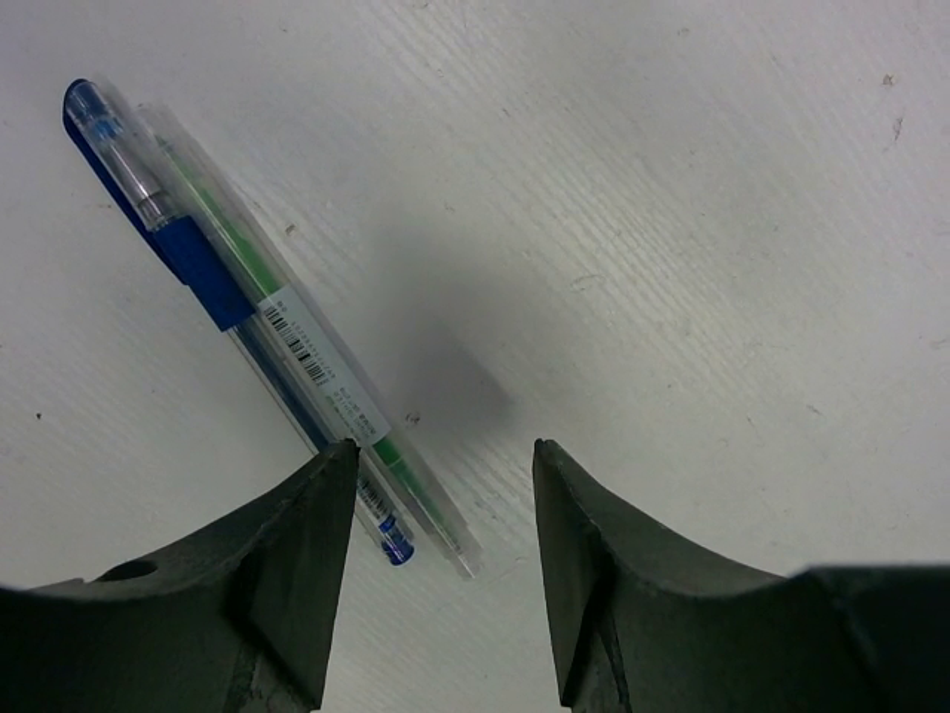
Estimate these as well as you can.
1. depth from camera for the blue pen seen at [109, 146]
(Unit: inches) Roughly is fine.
5 inches, roughly.
